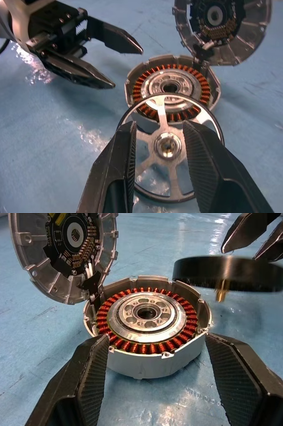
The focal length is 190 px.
### How far does the housing @ <147, 326> lie from the point of view of this shot?
1: 1.5 inches 2: 5.5 inches 3: 2.9 inches 4: 0.8 inches
2

### What's farther from the viewpoint: the surface at <11, 316> or the rotor @ <231, 273>?
1: the surface at <11, 316> 2: the rotor @ <231, 273>
1

### Measured from the camera, is the surface at <199, 300> farther than the lid @ <59, 247>?
1: No 2: Yes
2

### Say whether the surface at <127, 328> sits closer to the lens than the surface at <152, 232> does.
1: No 2: Yes
2

### How far into the scene is the surface at <74, 255>, counting from the camera?
1: 5.3 inches 2: 2.7 inches
1

